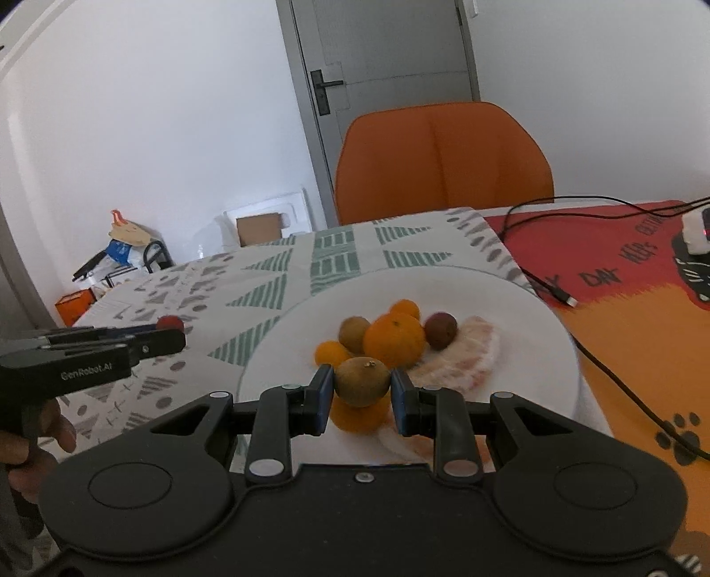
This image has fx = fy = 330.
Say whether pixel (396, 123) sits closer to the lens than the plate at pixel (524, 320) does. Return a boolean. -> False
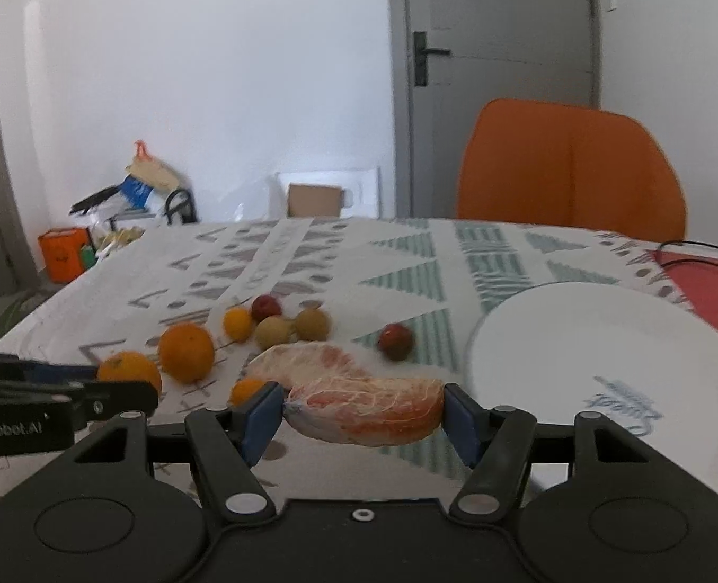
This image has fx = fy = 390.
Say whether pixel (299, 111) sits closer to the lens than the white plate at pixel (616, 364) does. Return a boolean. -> False
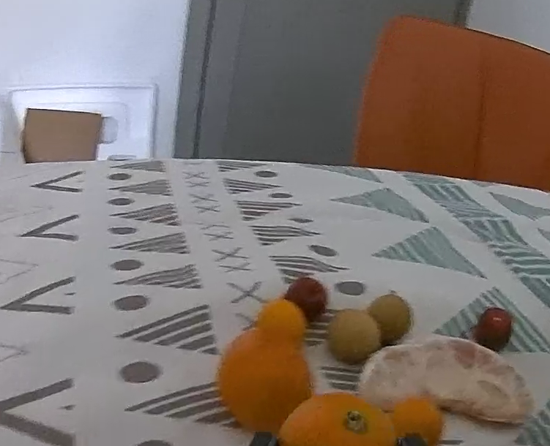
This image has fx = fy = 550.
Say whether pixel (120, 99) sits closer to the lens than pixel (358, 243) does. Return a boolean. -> False
